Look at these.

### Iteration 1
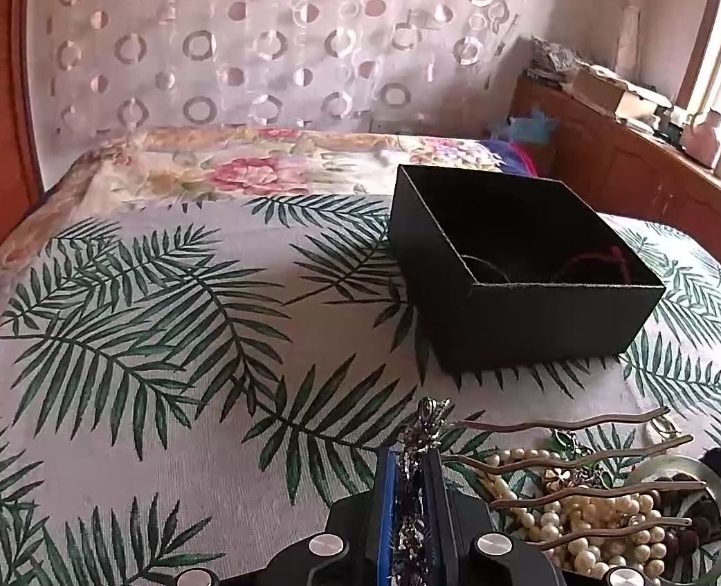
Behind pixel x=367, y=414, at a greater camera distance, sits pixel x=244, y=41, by 4.8 feet.

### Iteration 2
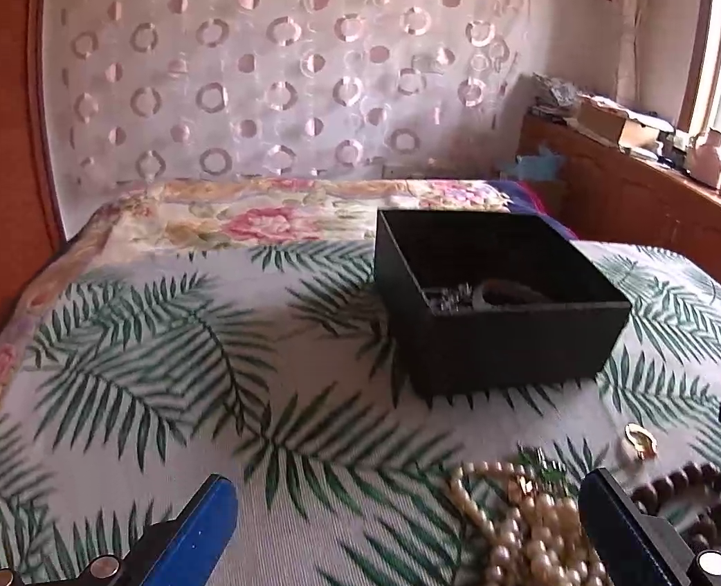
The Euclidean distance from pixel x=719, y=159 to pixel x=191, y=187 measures 6.3 feet.
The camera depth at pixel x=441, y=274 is 1.0 feet.
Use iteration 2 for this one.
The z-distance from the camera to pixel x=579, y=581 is 0.4 feet.
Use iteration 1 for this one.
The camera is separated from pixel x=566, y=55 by 5.7 feet.
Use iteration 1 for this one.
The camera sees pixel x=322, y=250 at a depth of 0.9 feet.
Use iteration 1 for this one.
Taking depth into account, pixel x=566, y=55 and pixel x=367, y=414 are 7.4 feet apart.
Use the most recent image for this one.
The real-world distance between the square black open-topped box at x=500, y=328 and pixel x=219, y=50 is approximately 6.5 feet.
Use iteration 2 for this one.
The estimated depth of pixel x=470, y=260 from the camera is 1.0 feet.
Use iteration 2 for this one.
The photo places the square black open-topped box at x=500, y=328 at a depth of 0.7 feet.
